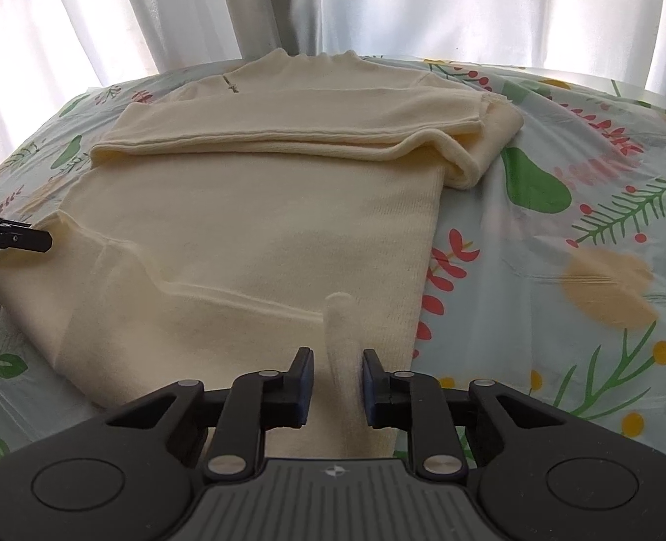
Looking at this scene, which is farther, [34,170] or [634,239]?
[34,170]

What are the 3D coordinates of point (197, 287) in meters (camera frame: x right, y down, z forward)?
(-0.074, 0.010, 0.193)

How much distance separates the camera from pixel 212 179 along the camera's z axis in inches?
11.62

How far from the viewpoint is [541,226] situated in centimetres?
21.9

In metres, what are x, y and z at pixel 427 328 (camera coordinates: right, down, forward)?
(0.050, 0.031, 0.190)

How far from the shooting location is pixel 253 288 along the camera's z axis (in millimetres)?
212

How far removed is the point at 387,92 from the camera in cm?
32.1

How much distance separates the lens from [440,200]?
0.248 metres

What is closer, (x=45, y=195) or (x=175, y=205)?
(x=175, y=205)

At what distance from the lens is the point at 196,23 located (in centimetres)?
49.9

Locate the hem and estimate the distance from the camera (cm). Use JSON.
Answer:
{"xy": [340, 332], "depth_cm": 14.8}

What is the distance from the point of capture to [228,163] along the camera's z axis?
1.007 ft

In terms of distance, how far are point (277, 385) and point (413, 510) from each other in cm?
5.5

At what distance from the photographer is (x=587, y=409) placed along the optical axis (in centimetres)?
14.0

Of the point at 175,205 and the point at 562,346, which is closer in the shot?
the point at 562,346

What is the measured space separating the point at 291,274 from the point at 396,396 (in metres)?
0.134

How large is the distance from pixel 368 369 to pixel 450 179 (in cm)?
18.4

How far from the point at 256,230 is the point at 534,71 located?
44.4cm
